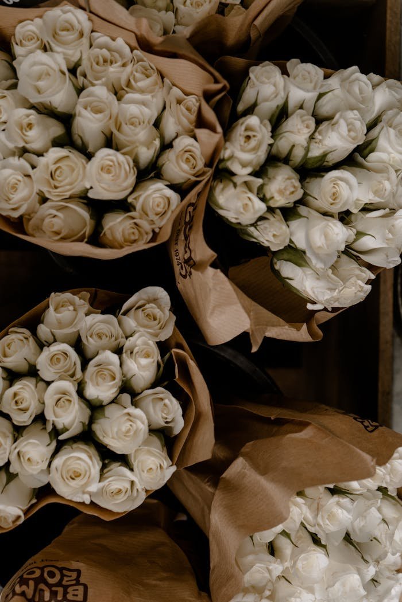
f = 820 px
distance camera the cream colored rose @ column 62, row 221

Close to 59.4 cm.

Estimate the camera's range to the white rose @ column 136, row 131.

I'd estimate 58.5 cm.

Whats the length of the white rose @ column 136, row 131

Roughly 5.5 cm at its longest.

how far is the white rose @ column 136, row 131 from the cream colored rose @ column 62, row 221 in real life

~8.3 cm

